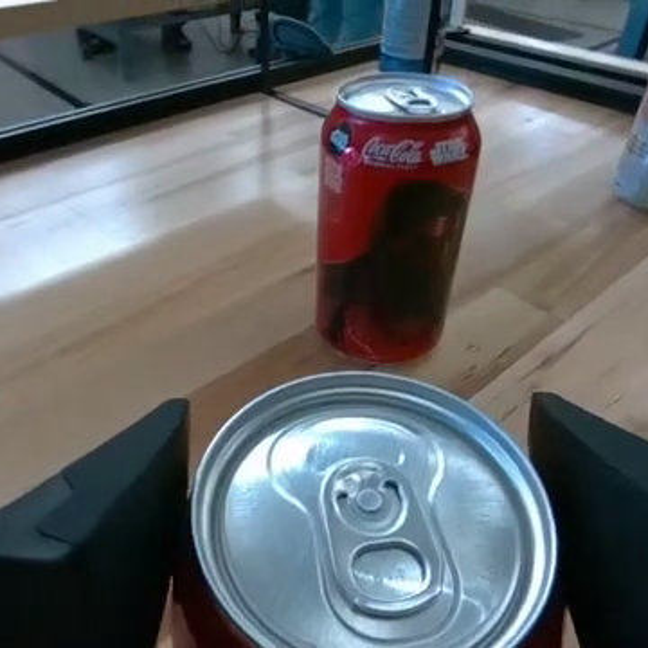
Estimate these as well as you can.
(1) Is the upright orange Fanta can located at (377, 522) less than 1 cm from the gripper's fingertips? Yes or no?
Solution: no
